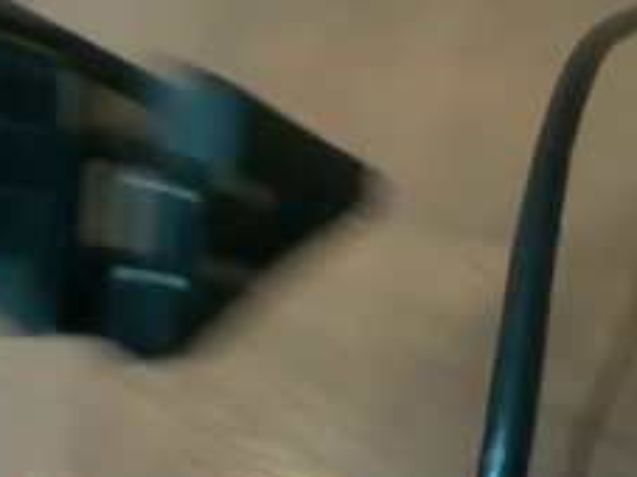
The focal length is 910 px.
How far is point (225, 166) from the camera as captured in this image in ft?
0.703

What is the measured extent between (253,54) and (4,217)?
659 millimetres

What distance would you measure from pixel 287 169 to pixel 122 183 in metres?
0.041

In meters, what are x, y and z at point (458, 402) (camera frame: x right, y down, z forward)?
(0.079, 0.091, 0.498)

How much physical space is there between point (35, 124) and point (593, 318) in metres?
0.310

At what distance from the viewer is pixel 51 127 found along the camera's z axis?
20.5cm

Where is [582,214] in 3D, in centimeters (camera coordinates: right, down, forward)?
(14.0, -1.3, 46.6)

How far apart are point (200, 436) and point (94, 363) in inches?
9.62

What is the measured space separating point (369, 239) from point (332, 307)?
0.171 ft

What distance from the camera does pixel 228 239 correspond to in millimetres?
222

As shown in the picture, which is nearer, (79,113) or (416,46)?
(79,113)

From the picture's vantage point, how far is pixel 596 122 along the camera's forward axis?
48.0cm

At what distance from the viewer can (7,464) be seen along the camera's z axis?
902mm

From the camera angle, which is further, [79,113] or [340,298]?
[340,298]

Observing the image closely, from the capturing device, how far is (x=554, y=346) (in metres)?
0.455

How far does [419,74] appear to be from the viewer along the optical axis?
24.77 inches

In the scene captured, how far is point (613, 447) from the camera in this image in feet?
1.332

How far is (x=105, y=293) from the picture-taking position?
219 mm

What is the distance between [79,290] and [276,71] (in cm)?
60.6

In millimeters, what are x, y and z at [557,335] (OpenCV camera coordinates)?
(123, 50, 455)
